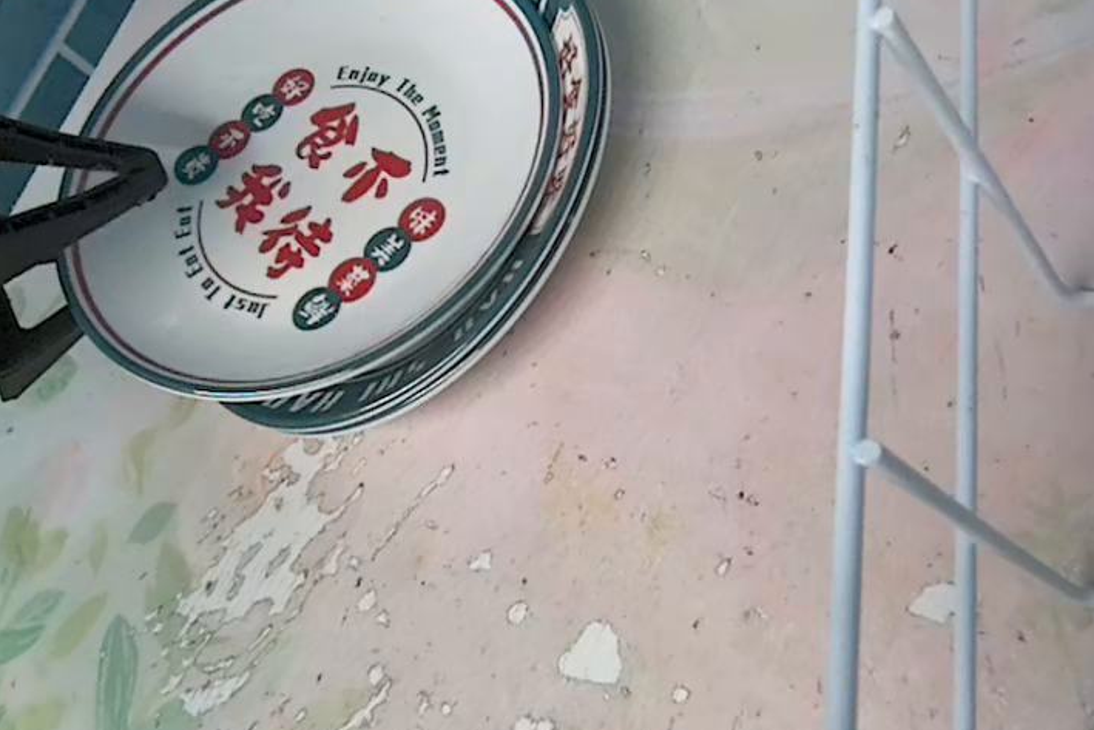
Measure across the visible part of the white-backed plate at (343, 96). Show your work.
Physical span: about 19.6 cm
Edge pixels: (64, 279), (554, 62)
Span in pixels = sqrt((554 - 64)^2 + (279 - 62)^2) = 536 px
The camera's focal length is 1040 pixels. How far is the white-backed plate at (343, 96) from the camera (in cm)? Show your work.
Depth = focal length * physical span / span in pixels = 1040 * 19.6 / 536 = 38.0 cm
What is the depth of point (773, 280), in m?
0.33
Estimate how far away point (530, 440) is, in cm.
35.4
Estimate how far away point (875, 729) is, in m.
0.27
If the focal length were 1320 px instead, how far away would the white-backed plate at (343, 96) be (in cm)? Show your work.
Depth = focal length * physical span / span in pixels = 1320 * 19.6 / 536 = 48.3 cm
